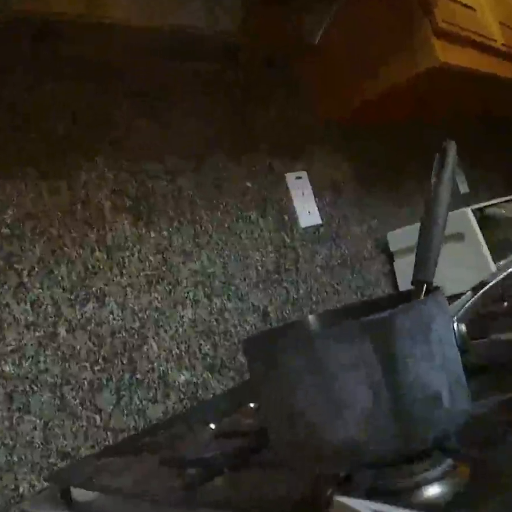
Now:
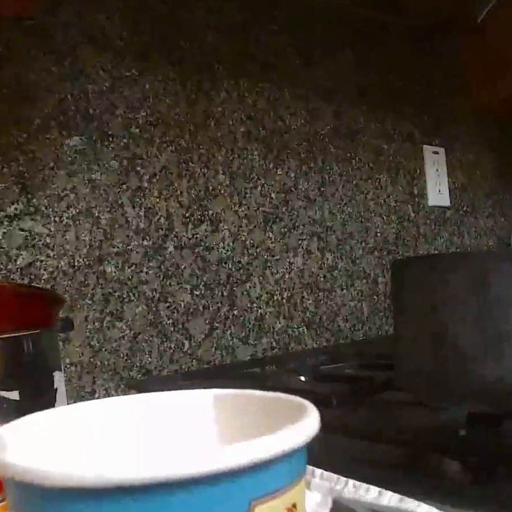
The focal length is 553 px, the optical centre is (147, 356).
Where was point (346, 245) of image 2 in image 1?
[230, 286]
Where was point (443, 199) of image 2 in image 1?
[314, 218]
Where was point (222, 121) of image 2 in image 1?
[87, 201]
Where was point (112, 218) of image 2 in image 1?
[0, 318]
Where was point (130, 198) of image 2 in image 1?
[13, 295]
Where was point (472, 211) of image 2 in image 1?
[344, 222]
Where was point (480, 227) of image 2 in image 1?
[356, 234]
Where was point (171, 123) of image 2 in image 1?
[39, 215]
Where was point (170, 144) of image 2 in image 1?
[41, 235]
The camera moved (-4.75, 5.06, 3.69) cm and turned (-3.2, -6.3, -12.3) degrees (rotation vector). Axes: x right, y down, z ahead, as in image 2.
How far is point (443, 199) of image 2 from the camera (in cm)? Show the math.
In image 1: (314, 218)
Lens distortion: too large to triangulate
Estimated depth ≈ 100.0 cm
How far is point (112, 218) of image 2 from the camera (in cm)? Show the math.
In image 1: (0, 318)
Lens distortion: small
With the camera's turn undone = (0, 318) rotated by (3.2, 6.3, 12.3) degrees = (77, 265)
Parallax in y = 265 − 218 = 47 px
Pixels from centre = 265 − 356 = -91 px
Depth = (focal length × move down − pixels from centre × move ahead) / parallax = (553 × 5.06 − (-91) × 3.69) / 47 = (2798.18 − (-335.79)) / 47 = 3133.97 / 47 = 66.7 cm
